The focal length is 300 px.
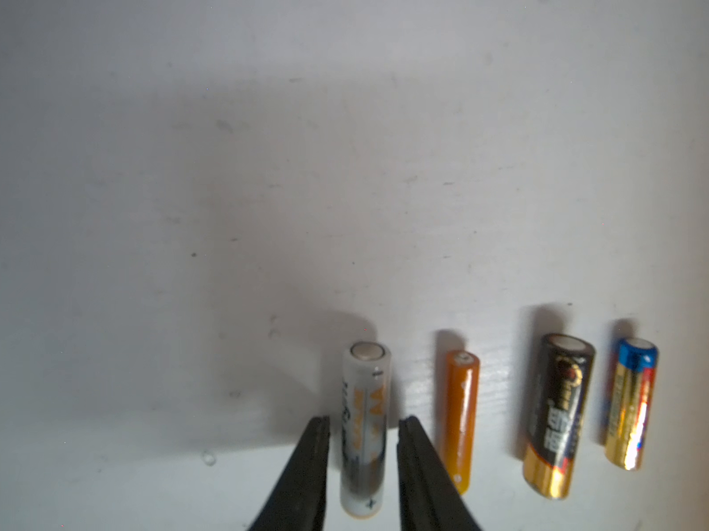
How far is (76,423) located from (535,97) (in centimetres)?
16.0

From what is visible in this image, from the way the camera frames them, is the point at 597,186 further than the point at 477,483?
No

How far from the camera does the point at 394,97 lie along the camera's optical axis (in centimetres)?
7.8

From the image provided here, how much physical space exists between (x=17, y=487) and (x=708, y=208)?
0.230m

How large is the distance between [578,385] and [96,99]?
14.9 centimetres

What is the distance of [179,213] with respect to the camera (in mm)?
82

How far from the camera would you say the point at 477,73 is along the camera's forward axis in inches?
3.05

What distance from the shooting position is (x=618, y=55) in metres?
0.078

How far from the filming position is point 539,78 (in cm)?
7.8

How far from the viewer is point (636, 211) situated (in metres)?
0.088

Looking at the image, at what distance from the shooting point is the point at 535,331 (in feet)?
0.315

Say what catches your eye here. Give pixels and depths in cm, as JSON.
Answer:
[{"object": "white battery", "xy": [364, 391], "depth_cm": 8.0}, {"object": "blue-gold battery", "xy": [630, 404], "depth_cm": 9.6}, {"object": "orange battery", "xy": [462, 413], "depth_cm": 9.1}, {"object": "black-gold battery", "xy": [557, 413], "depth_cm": 9.0}]

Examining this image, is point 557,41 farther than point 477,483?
No

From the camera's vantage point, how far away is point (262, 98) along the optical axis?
0.077 meters

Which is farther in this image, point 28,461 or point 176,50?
point 28,461

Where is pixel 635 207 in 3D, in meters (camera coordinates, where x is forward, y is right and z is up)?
(0.088, 0.087, 0.017)

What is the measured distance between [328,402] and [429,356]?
35 mm

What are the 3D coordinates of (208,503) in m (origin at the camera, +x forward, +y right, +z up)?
(0.102, -0.048, -0.074)
